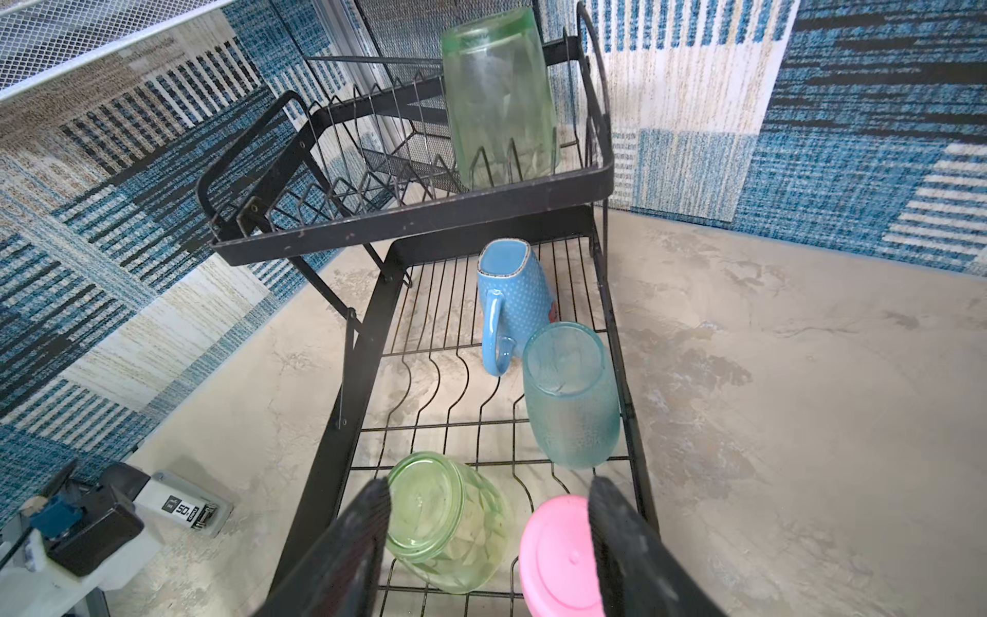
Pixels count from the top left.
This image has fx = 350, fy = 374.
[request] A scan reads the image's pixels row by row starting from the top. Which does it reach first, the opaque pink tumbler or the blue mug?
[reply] The blue mug
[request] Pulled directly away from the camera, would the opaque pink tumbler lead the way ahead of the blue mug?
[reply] No
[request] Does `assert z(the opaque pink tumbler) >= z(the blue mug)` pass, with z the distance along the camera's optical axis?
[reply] No
